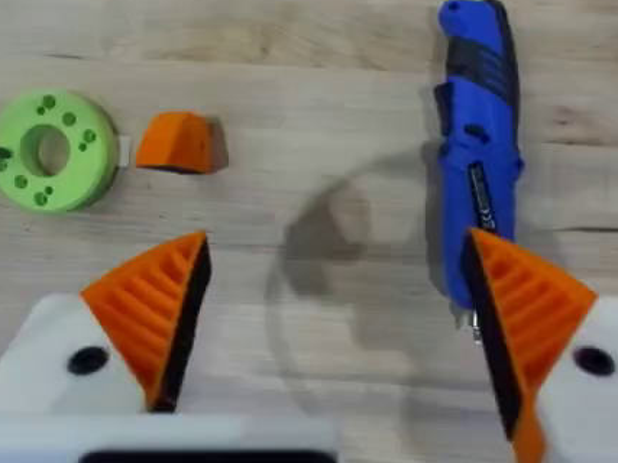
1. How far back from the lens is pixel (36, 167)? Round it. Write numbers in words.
forty centimetres
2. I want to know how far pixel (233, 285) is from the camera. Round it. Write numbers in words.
thirty-nine centimetres
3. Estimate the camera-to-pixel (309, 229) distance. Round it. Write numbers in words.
thirty-nine centimetres
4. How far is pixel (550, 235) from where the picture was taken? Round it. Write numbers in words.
thirty-seven centimetres
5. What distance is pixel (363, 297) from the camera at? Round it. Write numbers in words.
thirty-nine centimetres
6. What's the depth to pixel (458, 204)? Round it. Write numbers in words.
thirty-four centimetres
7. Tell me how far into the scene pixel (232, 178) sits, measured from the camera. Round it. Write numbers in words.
thirty-nine centimetres
